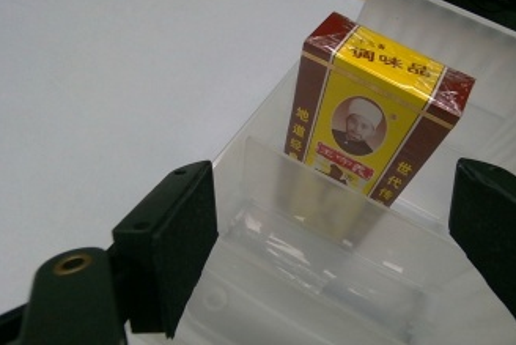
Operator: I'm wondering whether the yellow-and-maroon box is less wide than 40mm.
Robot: no
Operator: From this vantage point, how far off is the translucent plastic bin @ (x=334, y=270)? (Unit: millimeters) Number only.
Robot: 204
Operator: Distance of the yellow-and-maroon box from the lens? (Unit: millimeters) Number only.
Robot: 126
